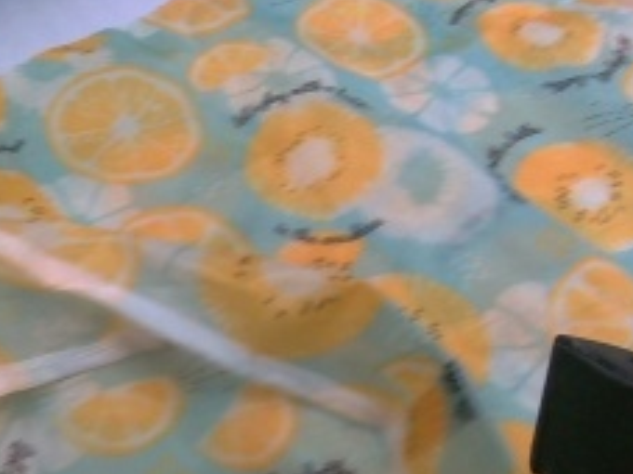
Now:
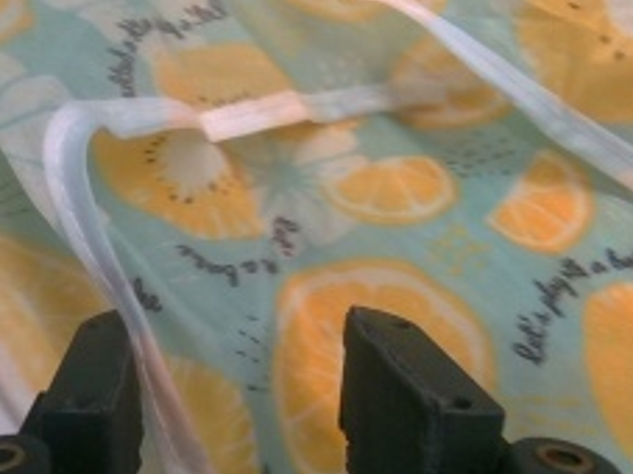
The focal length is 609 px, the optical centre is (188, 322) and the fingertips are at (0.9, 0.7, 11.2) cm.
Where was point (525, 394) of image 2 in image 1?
out of view
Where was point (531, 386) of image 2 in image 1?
out of view
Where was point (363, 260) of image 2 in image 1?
out of view
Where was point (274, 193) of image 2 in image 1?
[13, 417]
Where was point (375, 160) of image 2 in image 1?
[106, 387]
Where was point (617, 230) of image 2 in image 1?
[315, 443]
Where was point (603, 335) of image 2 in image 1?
out of view
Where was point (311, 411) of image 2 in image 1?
out of view
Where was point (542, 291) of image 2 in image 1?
out of view
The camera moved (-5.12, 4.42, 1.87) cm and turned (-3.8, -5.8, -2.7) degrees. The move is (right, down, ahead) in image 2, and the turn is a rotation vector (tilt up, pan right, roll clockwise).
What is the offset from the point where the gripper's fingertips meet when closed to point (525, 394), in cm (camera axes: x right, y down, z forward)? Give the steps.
Same point in image 1: out of view, so can't triangulate
Depth by eye ≈ 12.1 cm
Right of the camera = (x − centre x) × depth ÷ focal length = (525 − 188) × 12.1 ÷ 609 = 6.7 cm
Down from the camera = (y − centre y) × depth ÷ focal length = (394 − 322) × 12.1 ÷ 609 = 1.4 cm
Offset = (right, down, depth) − fingertips = (6.7, 1.4, 12.1) − (0.9, 0.7, 11.2) = (5.8, 0.7, 0.9) cm
Would the fingertips close on that exact spot? no
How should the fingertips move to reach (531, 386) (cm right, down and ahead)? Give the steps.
Same point in image 1: out of view, so can't triangulate
Depth by eye ≈ 12.2 cm
Right of the camera = (x − centre x) × depth ÷ focal length = (531 − 188) × 12.2 ÷ 609 = 6.9 cm
Down from the camera = (y − centre y) × depth ÷ focal length = (386 − 322) × 12.2 ÷ 609 = 1.3 cm
Offset = (right, down, depth) − fingertips = (6.9, 1.3, 12.2) − (0.9, 0.7, 11.2) = (6.0, 0.6, 1.0) cm
Would the fingertips close on that exact spot? no
